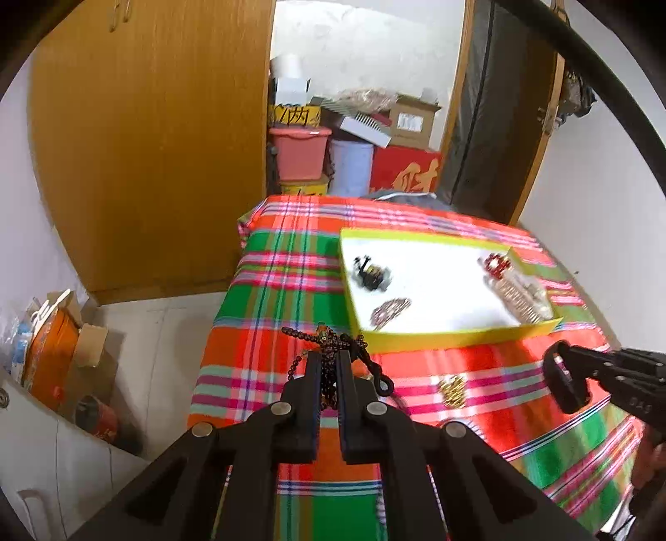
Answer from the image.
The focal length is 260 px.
The camera depth at the surface at <218, 437> is 6.2cm.
The distance from the camera to the surface at <187, 309> is 83.0cm.
In this image, the surface at <190, 302> is behind the surface at <214, 163> by roughly 28.8cm.
